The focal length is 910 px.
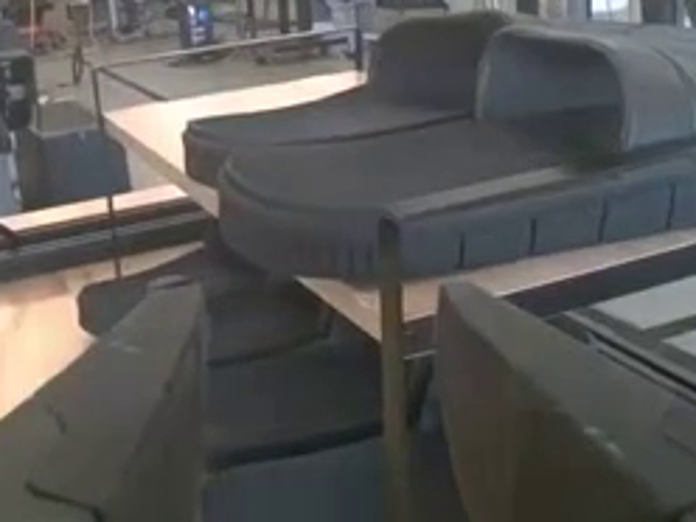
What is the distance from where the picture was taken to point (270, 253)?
11.41 inches

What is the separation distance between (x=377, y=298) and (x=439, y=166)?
59 millimetres

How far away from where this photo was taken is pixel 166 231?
78.5 cm

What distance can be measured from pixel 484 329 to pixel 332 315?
0.484 metres

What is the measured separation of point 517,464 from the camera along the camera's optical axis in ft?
0.280

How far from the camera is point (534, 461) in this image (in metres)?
0.082

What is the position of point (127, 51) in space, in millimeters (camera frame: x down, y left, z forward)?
(-1158, 1224, 4869)

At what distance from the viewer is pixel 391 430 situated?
0.945 ft

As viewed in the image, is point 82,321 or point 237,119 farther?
point 82,321

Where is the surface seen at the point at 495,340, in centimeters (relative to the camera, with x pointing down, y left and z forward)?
(0.7, -1.4, 9.0)

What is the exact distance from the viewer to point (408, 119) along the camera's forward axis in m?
0.399

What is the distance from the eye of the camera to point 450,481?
416mm

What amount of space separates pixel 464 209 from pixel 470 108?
0.478ft

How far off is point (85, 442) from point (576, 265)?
25.5cm

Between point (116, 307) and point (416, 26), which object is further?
point (116, 307)

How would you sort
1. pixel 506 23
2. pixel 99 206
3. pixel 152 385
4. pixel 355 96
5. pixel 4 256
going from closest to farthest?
pixel 152 385 → pixel 506 23 → pixel 355 96 → pixel 4 256 → pixel 99 206

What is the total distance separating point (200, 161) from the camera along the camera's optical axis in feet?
1.230

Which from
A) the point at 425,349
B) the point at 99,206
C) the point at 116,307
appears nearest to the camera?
the point at 425,349

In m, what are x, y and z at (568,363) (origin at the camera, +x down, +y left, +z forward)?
(0.009, -0.019, 0.085)

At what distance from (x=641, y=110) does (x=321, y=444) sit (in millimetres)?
218

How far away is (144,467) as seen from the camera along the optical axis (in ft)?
0.228

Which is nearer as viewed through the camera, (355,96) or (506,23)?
(506,23)

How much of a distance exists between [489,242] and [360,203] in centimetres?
4.3
